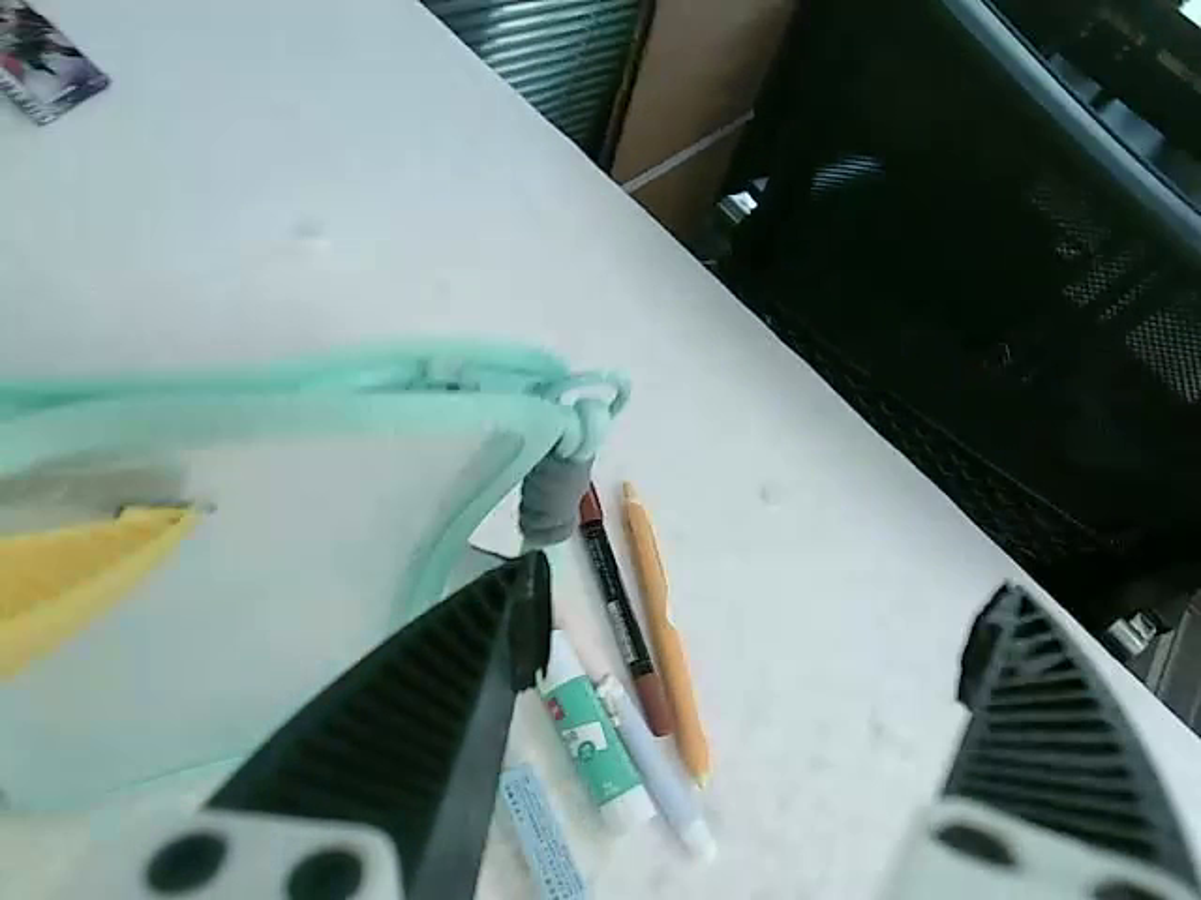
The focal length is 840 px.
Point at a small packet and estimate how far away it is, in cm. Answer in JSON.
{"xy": [535, 825], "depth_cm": 31.9}
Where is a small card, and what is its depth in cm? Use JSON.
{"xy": [42, 85], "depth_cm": 44.6}
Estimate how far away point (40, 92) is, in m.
0.443
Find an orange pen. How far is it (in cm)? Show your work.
Pixel: (667, 640)
Edges: (627, 482), (703, 784)
Apparent size = √((703 − 627)² + (784 − 482)²) = 311 px
True size ≈ 14.6 cm
Distance from the camera = focal length × true size / apparent size = 840 × 14.6 / 311 = 39.4 cm
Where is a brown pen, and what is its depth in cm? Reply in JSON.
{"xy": [620, 621], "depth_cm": 38.5}
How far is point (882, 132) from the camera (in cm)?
55.4
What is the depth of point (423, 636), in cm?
10.7
